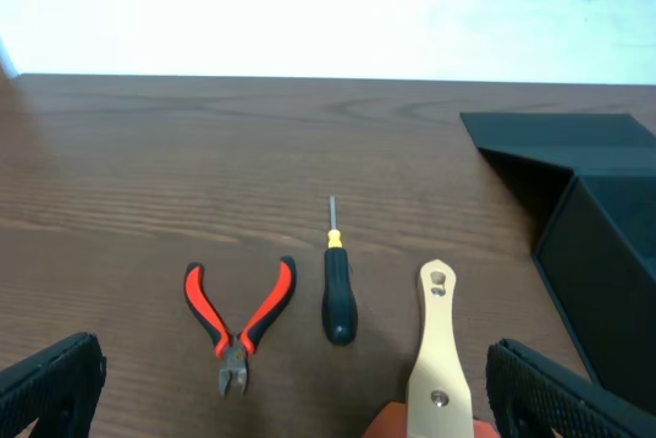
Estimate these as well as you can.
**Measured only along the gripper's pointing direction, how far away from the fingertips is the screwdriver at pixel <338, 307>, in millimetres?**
141 millimetres.

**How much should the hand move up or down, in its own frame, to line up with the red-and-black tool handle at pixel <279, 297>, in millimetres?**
Down: 103 millimetres.

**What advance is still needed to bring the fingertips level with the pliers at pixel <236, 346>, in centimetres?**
12 centimetres.

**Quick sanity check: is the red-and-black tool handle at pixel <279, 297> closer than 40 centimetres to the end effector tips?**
Yes.

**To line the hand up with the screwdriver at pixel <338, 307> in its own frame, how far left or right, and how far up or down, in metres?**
Right: 0.03 metres, down: 0.10 metres.

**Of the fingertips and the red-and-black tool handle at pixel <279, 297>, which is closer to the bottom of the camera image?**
The fingertips.

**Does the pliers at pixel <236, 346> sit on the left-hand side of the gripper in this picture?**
Yes.

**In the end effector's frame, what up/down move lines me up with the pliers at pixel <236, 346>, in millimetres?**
Down: 115 millimetres.

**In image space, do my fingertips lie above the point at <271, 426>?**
Yes.

